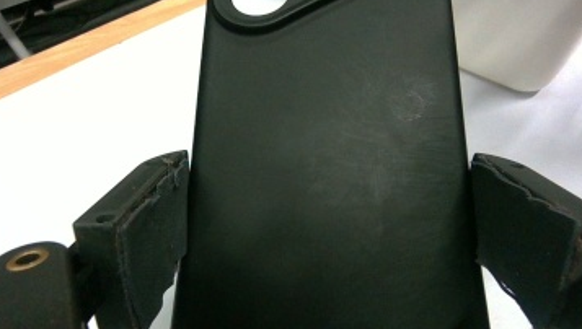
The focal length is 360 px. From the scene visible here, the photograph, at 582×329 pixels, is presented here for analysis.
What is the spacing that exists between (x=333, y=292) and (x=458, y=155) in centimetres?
4.5

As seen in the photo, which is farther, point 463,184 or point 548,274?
point 463,184

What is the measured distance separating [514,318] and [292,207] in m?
0.156

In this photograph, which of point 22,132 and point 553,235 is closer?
point 553,235

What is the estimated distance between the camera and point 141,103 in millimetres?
298

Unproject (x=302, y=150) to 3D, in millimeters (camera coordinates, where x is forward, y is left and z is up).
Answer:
(87, -3, 3)

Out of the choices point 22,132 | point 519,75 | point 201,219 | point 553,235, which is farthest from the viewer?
point 22,132

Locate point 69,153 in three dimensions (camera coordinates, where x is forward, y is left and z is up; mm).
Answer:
(265, 166, 8)

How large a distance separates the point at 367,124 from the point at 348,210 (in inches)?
0.89

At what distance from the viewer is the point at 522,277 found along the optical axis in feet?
0.233

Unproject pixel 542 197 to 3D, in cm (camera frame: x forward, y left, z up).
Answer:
(6.7, -4.8, -0.6)

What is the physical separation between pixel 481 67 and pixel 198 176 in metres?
0.270

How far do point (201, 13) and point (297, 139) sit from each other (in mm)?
361

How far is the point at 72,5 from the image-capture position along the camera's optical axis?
1807 millimetres

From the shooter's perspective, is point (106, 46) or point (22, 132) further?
point (106, 46)

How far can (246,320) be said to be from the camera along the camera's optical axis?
7.8 cm

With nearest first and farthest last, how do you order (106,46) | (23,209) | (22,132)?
1. (23,209)
2. (22,132)
3. (106,46)

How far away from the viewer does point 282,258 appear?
81 mm

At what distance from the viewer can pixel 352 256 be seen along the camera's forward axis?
81mm

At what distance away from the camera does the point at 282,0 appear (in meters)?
0.401

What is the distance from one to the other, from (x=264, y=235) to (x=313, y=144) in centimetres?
2.5

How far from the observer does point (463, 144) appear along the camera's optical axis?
3.48 inches

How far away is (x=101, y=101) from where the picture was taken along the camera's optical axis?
0.993 ft
